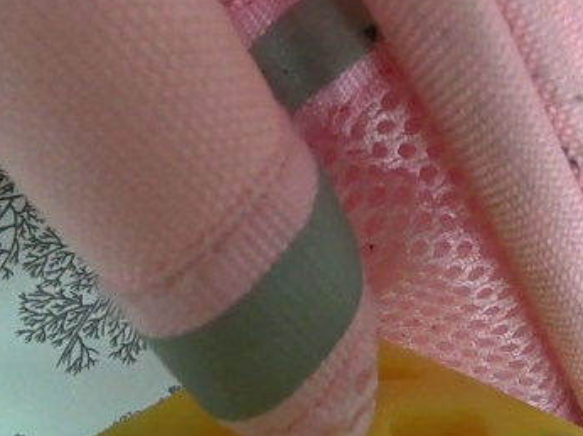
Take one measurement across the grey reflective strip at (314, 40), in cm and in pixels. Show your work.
Actual size ≈ 1.0 cm
Opposite edges: (290, 10), (341, 73)
Size in the image = √((341 - 290)² + (73 - 10)²) = 81 px
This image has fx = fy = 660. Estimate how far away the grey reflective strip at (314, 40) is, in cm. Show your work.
Distance from the camera = focal length × actual size / size in the image = 660 × 1.0 / 81 = 8.1 cm
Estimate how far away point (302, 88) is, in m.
0.086
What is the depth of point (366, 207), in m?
0.092
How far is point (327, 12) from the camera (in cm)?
8.5
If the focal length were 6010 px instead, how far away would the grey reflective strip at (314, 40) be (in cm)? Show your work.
Distance from the camera = focal length × actual size / size in the image = 6010 × 1.0 / 81 = 74.2 cm
